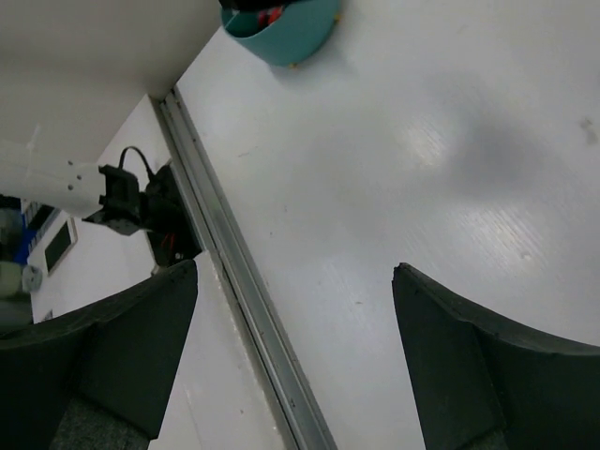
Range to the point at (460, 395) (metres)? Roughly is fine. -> 0.08 m.
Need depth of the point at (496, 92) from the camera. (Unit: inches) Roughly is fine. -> I'd say 15 in.
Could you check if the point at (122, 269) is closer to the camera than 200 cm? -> yes
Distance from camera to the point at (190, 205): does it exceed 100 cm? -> no
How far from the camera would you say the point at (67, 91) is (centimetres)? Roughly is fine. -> It's 69 cm away.
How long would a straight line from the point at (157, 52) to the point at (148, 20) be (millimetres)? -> Close to 61 mm.
